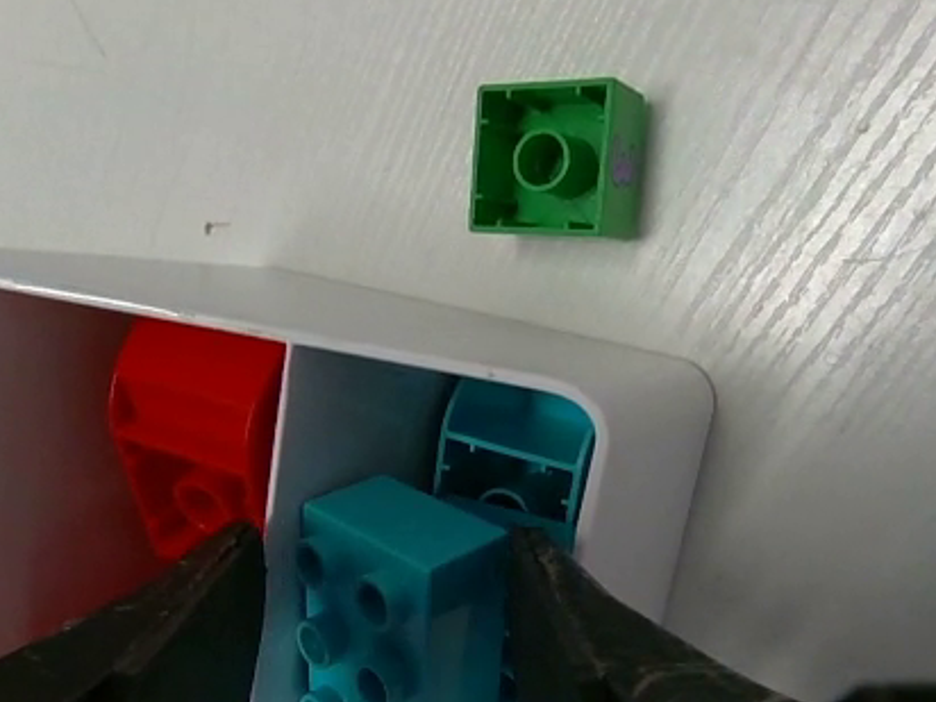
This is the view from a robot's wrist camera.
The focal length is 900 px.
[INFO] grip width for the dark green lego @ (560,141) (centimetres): 4
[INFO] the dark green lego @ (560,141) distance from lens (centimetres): 19
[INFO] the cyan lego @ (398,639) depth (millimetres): 145
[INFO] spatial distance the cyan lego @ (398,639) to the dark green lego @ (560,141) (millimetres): 110
